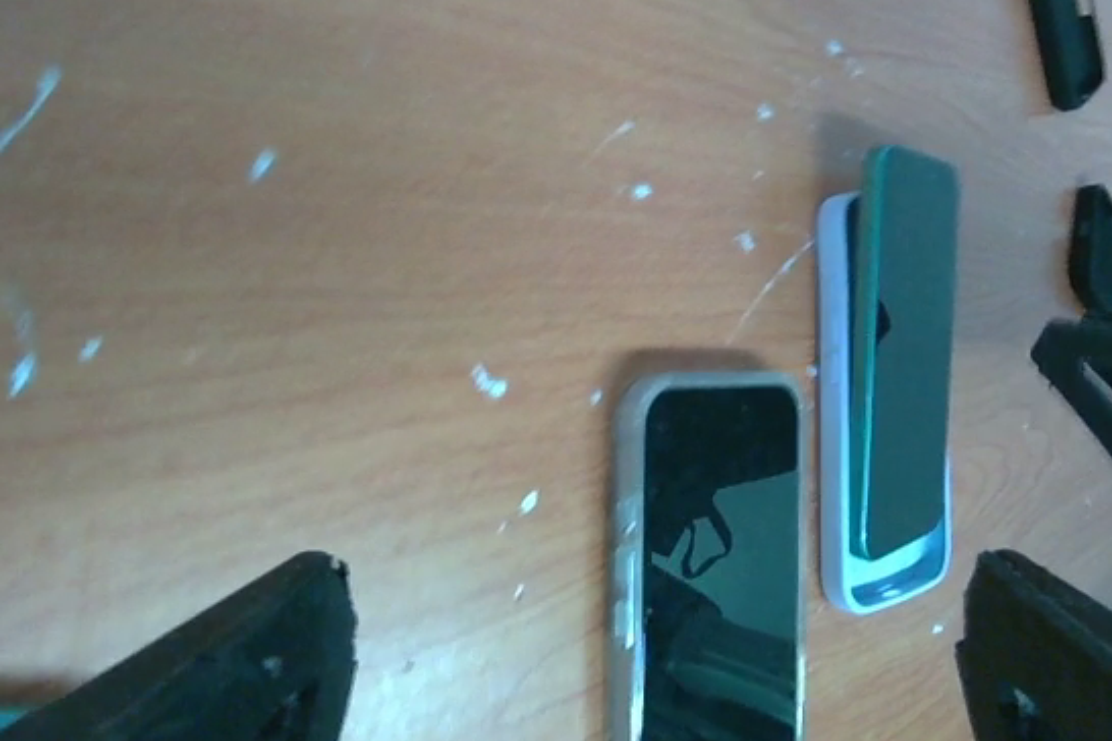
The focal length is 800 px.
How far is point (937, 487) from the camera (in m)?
0.318
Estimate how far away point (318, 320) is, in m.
0.161
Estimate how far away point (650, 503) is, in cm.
21.2
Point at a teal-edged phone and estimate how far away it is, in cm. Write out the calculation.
Location: (907, 245)
Endpoints: (891, 551), (909, 151)
Size in pixels = √((909 − 891)² + (551 − 151)²) = 400 px
Real size ≈ 14.5 cm
Distance = focal length × real size ÷ size in pixels = 800 × 14.5 ÷ 400 = 29.0 cm
